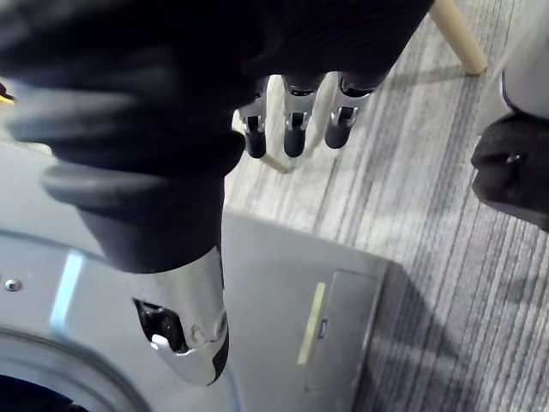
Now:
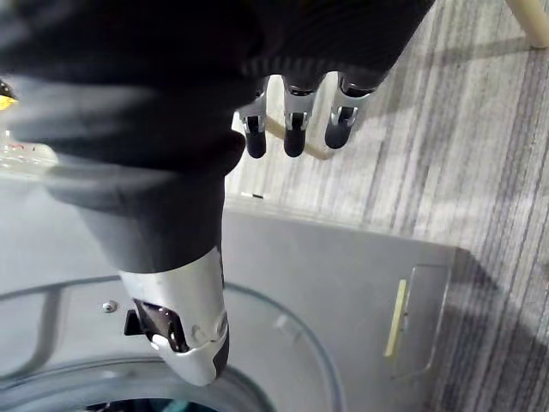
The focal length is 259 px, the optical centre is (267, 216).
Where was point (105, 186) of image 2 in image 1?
on the gripper
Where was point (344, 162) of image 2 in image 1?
[302, 176]
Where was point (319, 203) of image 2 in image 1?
[277, 215]
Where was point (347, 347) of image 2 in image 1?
[251, 346]
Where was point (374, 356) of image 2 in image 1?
[287, 362]
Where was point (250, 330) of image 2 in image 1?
[128, 309]
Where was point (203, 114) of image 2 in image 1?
on the gripper
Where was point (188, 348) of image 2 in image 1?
on the gripper
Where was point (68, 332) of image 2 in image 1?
out of view
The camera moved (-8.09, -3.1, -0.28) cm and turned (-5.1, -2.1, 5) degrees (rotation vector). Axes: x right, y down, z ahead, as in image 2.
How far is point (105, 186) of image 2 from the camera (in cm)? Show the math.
Same point in image 1: it moves with the camera, so can't triangulate
Depth by eye ≈ 4.3 cm
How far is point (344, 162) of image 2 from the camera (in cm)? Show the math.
Same point in image 1: (302, 176)
Lens distortion: small
Corrected for the turn = (302, 176) rotated by (5.1, 2.1, -5) degrees = (308, 148)
Disparity in x = 308 − 344 = -36 px
Pixels from centre = 308 − 267 = 41 px
Depth = (focal length × move right − pixels from centre × move ahead) ÷ disparity = (259 × (-8.09) − 41 × (-0.28)) ÷ (-36) = (-2095.31 − (-11.48)) ÷ (-36) = -2083.83 ÷ (-36) = 57.9 cm
